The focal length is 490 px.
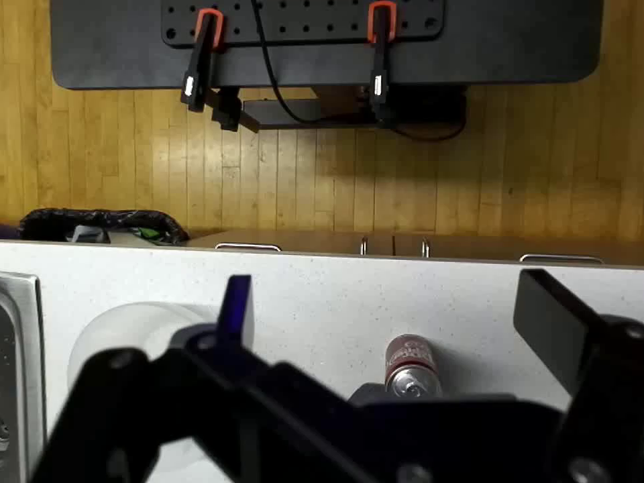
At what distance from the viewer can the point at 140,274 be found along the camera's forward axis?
2.052 ft

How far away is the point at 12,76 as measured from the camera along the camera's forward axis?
1.55m

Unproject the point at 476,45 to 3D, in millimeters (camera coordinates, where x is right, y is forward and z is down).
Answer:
(158, 515, -200)

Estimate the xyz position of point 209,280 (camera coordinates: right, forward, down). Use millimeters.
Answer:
(-143, 619, 49)

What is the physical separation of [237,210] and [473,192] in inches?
27.41

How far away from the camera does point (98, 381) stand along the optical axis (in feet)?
0.32

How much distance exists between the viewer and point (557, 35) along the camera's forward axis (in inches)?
19.87

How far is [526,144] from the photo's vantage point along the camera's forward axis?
1383 mm

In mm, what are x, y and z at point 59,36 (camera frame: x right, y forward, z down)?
(-311, 566, -243)

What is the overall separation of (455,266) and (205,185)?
108.0cm

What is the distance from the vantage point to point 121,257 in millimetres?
623

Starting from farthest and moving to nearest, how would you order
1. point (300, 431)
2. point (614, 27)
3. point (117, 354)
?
point (614, 27)
point (117, 354)
point (300, 431)

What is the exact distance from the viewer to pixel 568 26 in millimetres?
502

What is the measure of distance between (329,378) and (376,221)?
892 mm

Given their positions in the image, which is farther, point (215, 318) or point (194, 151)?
point (194, 151)

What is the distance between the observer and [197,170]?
4.967 feet

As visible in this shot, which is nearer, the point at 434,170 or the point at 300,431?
the point at 300,431

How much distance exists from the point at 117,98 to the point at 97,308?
42.81 inches

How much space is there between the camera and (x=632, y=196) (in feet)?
4.46

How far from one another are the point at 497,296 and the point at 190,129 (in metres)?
1.17

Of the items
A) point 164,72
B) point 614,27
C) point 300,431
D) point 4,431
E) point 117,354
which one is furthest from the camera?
point 614,27

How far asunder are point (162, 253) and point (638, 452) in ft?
1.96

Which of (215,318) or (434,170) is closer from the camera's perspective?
(215,318)
